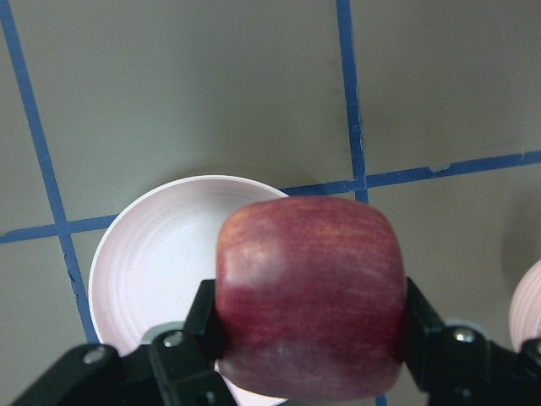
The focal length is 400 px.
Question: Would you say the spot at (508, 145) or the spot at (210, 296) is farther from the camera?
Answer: the spot at (508, 145)

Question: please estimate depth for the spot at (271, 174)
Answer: 30.7 cm

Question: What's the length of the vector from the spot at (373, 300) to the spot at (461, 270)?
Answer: 22.7 cm

